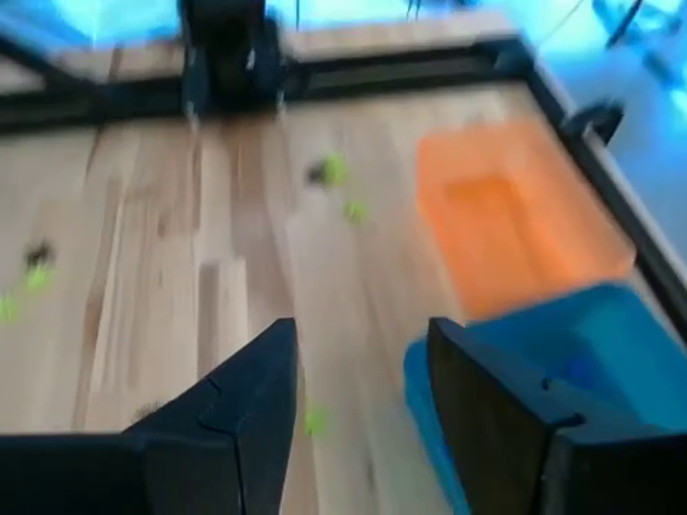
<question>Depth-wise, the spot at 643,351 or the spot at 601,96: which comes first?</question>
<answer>the spot at 643,351</answer>
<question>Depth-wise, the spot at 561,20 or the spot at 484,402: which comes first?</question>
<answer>the spot at 484,402</answer>
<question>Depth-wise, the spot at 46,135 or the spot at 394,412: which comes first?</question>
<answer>the spot at 394,412</answer>
